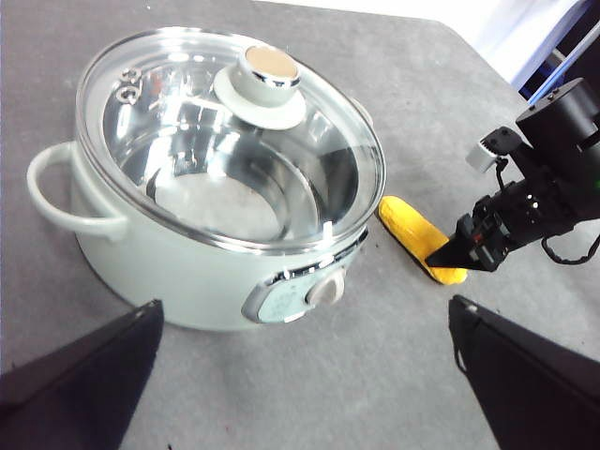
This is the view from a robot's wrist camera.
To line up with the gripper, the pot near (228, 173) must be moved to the right in this image.
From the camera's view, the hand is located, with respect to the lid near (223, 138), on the right.
